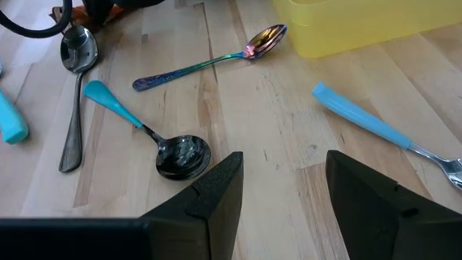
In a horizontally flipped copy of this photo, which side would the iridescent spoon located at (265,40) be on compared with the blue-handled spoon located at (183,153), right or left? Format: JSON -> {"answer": "left"}
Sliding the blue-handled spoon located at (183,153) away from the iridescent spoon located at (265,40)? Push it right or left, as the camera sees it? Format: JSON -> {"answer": "left"}
